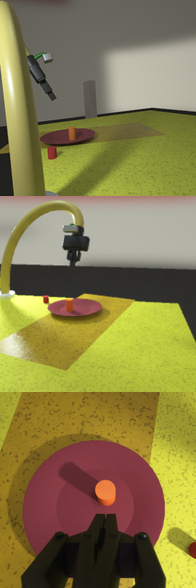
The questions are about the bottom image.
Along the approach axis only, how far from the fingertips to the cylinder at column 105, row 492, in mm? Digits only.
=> 129
